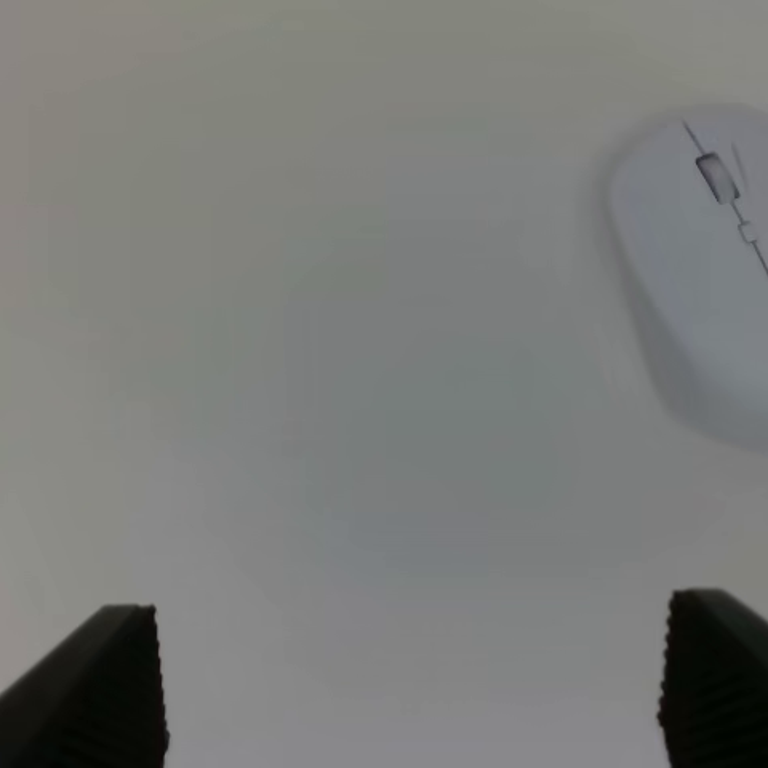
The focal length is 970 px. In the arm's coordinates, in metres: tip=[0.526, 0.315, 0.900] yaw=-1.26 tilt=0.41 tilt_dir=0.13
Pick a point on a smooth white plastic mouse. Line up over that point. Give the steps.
Smooth white plastic mouse: at (735, 224)
Spot straight below the gripper: (359, 490)
Offset right in the picture ≈ 0.105 m
Offset up in the picture ≈ 0.076 m
Picture right, in the arm's axes = (cos(yaw), sin(yaw)) = (cos(-1.26), sin(-1.26)) = (0.306, -0.952)
Picture up, in the arm's axes = (-sin(yaw), cos(yaw)) = (0.952, 0.306)
Move = offset right * picture right + offset up * picture up = 0.105 * (0.306, -0.952) + 0.076 * (0.952, 0.306) = (0.104, -0.077) m
Goal = tip + move = (0.526, 0.315) + (0.104, -0.077) = (0.630, 0.238) m
Distance to move = sqrt(0.104^2 + (-0.077)^2) = 0.129 m
Lined up before the move (within 0.02 m)? 0.129 >= 0.02, so no
